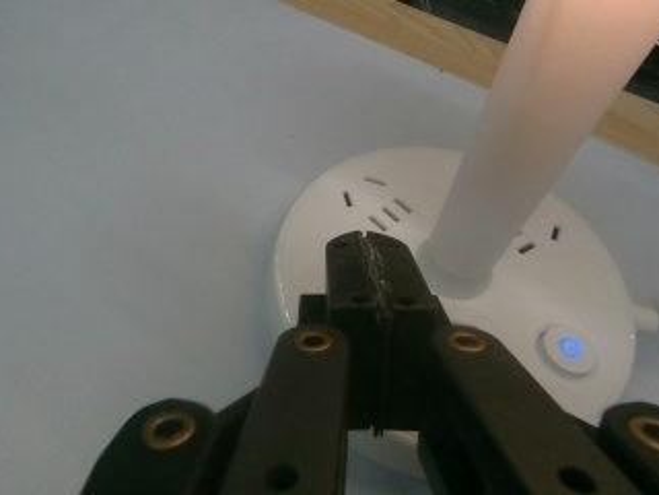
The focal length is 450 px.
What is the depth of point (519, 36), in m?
0.08
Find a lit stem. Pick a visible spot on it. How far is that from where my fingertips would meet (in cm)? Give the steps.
Where the fingertips would meet: pixel (353, 273), depth ≈ 11.2 cm
Lit stem: pixel (519, 145), depth ≈ 9.1 cm
Forward = object depth - fingertip depth = 9.1 - 11.2 = -2.1 cm
Right of the fingertips ≈ 3.2 cm
Down from the fingertips ≈ -2.7 cm
Straight-line distance = sqrt(forward^2 + right^2 + down^2) = sqrt((-2.1)^2 + 3.2^2 + (-2.7)^2) = 4.7 cm
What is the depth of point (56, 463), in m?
0.13
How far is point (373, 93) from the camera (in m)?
0.24
